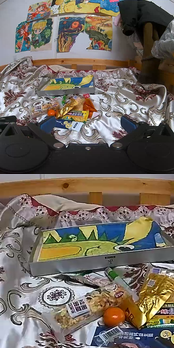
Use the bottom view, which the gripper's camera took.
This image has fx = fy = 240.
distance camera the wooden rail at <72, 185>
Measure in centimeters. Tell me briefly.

About 84.1cm from the camera.

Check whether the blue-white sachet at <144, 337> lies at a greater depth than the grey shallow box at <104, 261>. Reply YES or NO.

NO

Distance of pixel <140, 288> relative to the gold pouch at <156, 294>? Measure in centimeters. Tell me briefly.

Roughly 4.5cm in a straight line.

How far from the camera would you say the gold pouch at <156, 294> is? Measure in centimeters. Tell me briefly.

Roughly 37.7cm.

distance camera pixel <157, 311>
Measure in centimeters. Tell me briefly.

The depth is 35.8cm.

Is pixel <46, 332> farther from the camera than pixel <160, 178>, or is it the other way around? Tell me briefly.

I think pixel <160, 178>.

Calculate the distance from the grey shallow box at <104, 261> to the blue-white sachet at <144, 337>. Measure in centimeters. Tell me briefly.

approx 24.1cm

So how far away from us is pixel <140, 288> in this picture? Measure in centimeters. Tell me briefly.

Maybe 41.8cm.

